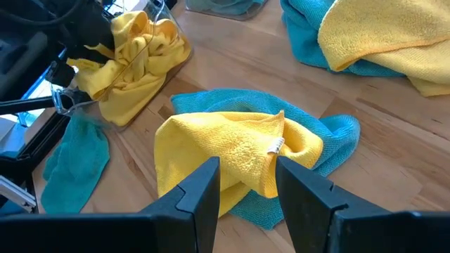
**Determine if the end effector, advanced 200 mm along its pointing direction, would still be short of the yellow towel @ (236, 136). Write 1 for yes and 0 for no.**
0

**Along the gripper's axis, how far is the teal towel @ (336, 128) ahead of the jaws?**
About 128 mm.

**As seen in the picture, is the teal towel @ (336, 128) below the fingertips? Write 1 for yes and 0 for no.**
0.

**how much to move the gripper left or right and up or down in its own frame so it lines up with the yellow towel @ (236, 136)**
It's 3 mm to the left and 41 mm down in the gripper's frame.

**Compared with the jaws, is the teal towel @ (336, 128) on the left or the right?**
It's right for the teal towel @ (336, 128).

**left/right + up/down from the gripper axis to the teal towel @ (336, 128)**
The sideways and vertical offset from the gripper's axis to the teal towel @ (336, 128) is 101 mm to the right and 31 mm down.

